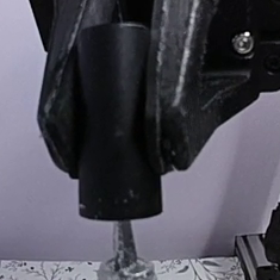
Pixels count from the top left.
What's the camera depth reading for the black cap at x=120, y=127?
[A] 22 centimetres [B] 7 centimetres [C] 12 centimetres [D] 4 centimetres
B
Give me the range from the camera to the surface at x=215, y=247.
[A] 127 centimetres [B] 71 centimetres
B
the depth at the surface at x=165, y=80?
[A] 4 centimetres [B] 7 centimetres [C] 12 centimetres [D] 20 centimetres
B
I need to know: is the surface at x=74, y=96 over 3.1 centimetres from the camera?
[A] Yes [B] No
A
